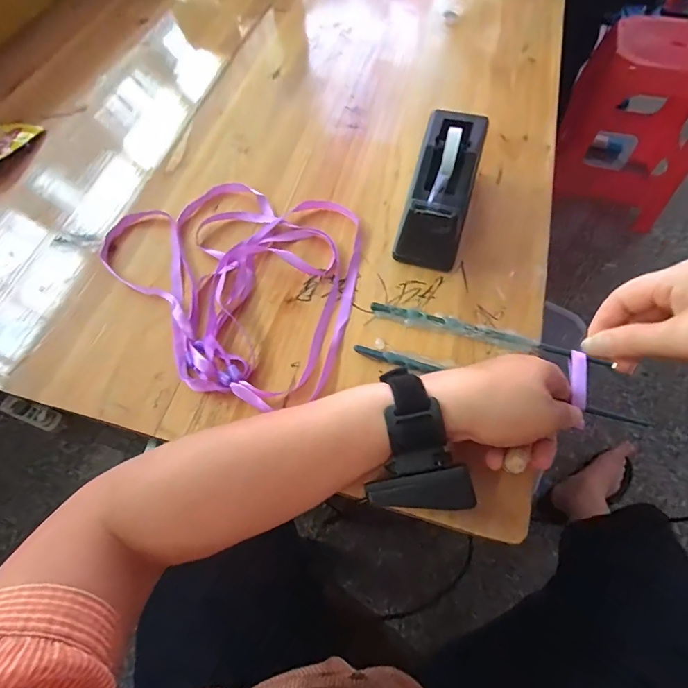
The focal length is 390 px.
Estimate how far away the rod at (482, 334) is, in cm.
34.3
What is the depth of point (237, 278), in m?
0.373
